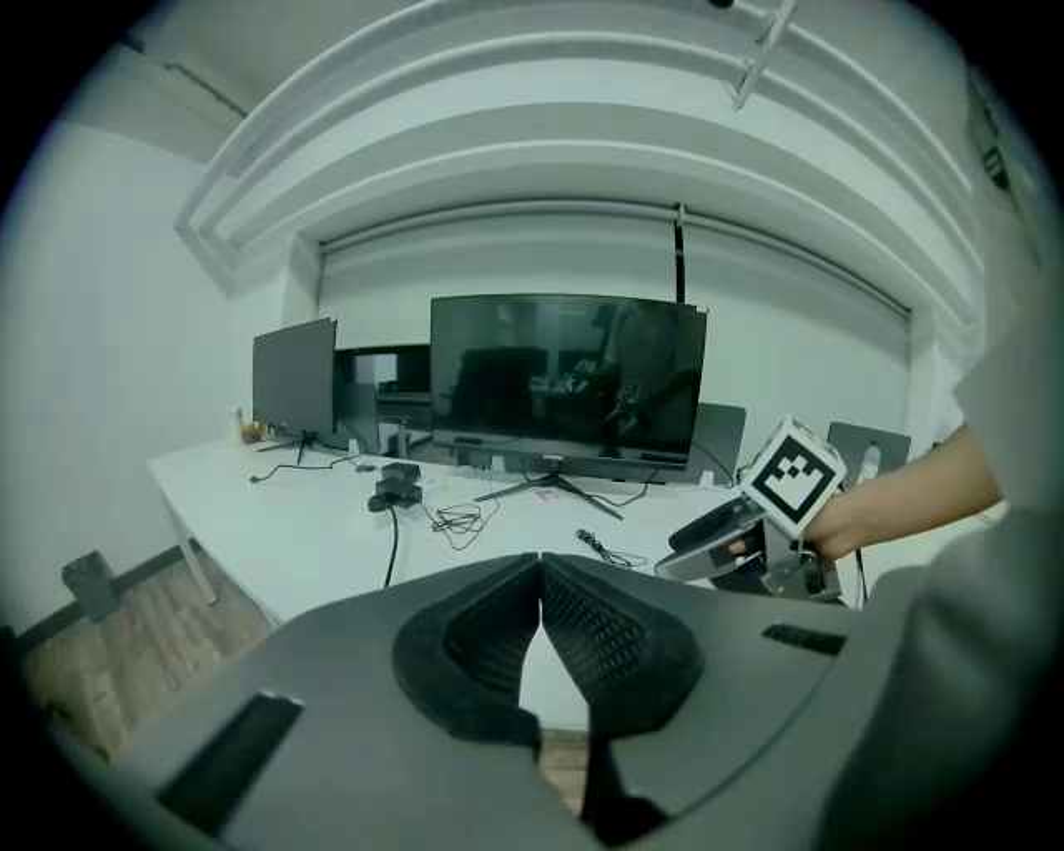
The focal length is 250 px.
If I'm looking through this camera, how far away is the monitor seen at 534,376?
539 millimeters

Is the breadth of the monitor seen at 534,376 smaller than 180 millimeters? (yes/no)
no

